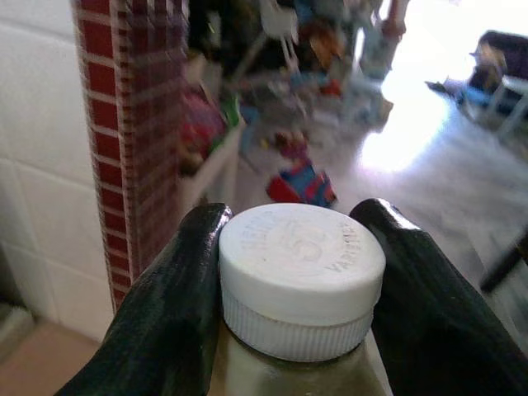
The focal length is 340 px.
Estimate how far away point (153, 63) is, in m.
0.468
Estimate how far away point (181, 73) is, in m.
0.557
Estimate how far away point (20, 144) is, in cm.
56.5
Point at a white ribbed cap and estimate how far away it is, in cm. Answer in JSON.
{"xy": [301, 266], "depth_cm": 6.6}
